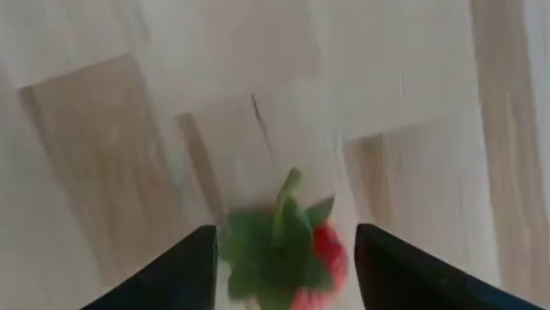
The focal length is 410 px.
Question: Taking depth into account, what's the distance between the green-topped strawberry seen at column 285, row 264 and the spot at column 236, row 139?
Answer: Approx. 0.042 m

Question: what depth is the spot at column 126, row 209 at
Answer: Approx. 0.133 m

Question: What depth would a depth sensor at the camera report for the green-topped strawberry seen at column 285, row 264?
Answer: Approx. 0.124 m

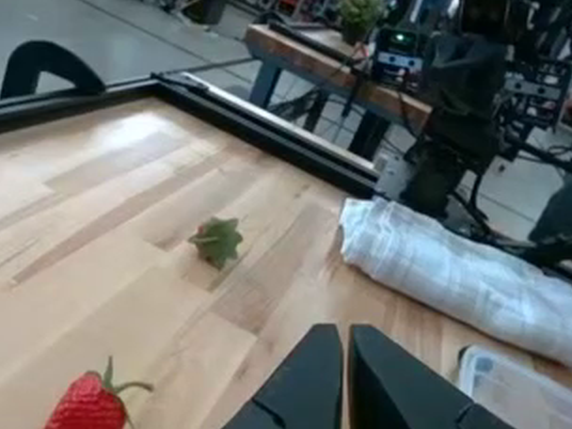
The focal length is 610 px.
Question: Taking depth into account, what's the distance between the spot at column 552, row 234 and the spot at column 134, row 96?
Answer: Approx. 0.546 m

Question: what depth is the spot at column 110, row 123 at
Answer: Approx. 0.644 m

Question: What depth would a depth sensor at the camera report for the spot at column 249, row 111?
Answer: Approx. 0.838 m

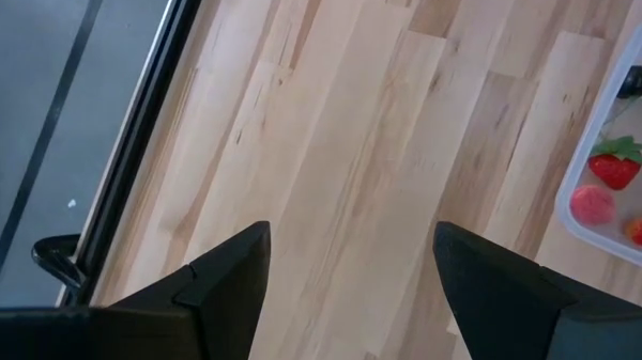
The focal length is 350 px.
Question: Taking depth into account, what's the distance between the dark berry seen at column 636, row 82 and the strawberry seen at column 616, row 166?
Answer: Approx. 0.070 m

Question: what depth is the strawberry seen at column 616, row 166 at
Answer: Approx. 0.247 m

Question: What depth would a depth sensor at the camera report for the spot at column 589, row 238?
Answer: Approx. 0.232 m

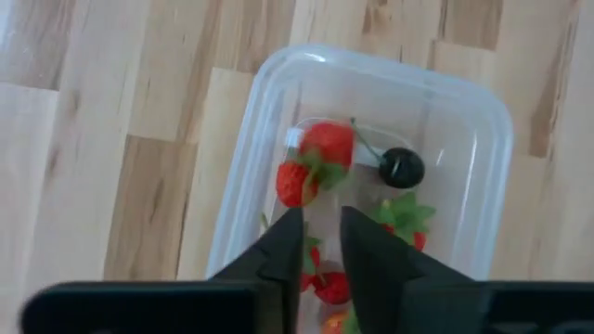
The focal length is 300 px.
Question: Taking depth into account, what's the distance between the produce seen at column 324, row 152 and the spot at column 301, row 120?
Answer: Approx. 0.035 m

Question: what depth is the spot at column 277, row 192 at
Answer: Approx. 0.169 m

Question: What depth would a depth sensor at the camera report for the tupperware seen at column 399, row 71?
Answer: Approx. 0.138 m

